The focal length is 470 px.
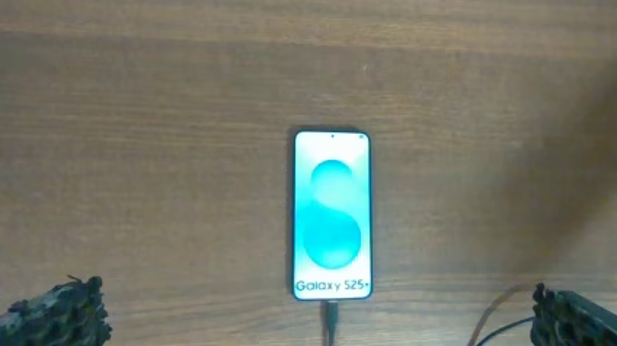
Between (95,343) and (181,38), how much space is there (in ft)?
1.324

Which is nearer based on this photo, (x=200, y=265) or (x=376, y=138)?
(x=200, y=265)

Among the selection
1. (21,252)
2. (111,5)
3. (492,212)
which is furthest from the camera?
(492,212)

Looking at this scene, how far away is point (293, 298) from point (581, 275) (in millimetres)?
307

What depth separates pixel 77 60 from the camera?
1.445 feet

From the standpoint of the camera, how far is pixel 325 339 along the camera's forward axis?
0.446 meters

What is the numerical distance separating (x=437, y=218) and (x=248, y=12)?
0.282 meters

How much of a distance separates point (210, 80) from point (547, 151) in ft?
1.198

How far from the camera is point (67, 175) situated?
1.405 feet

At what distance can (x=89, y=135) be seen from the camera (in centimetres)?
43.5

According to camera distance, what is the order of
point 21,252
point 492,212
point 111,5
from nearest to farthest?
point 21,252
point 111,5
point 492,212

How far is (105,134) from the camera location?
1.434 feet

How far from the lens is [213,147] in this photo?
0.450 meters

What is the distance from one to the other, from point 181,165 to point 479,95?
12.46 inches

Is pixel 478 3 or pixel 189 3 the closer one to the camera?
pixel 189 3

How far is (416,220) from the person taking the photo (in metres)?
0.472

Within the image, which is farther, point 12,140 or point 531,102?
point 531,102

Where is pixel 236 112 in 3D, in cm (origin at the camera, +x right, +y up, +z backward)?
(-6.9, 5.8, -45.7)

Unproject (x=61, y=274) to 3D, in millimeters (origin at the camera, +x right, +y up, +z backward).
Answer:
(-211, -86, -419)

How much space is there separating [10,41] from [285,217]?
298 mm

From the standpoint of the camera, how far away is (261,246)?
446 millimetres

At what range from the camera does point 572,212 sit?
1.637 feet

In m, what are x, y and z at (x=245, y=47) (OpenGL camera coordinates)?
(-0.062, 0.125, -0.465)
